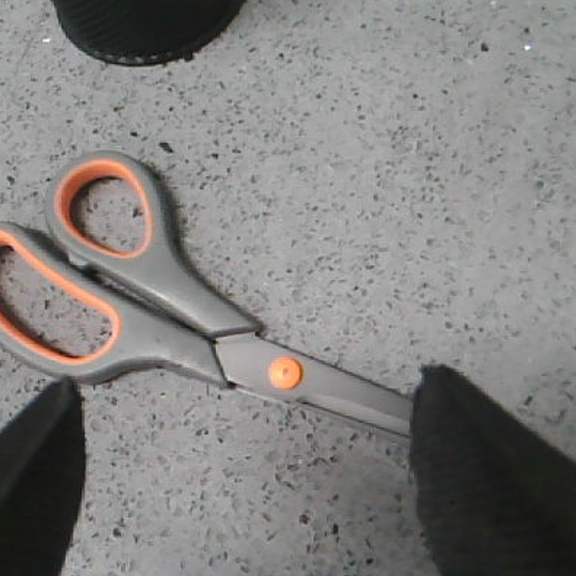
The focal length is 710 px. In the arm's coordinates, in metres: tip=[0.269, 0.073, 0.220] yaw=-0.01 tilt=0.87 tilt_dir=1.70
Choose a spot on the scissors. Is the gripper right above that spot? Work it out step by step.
Scissors: pixel (181, 327)
Where the gripper would land: (321, 510)
Offset right in the picture ~ -0.040 m
Offset up in the picture ~ 0.056 m
Picture right, in the arm's axes = (cos(yaw), sin(yaw)) = (cos(-0.01), sin(-0.01)) = (1.000, -0.010)
Picture up, in the arm's axes = (-sin(yaw), cos(yaw)) = (0.010, 1.000)
Move = offset right * picture right + offset up * picture up = -0.040 * (1.000, -0.010) + 0.056 * (0.010, 1.000) = (-0.039, 0.056) m
Goal = tip + move = (0.269, 0.073) + (-0.039, 0.056) = (0.230, 0.129) m
Distance to move = sqrt((-0.039)**2 + 0.056**2) = 0.068 m
Lined up (within 0.02 m)? 0.068 >= 0.02, so no
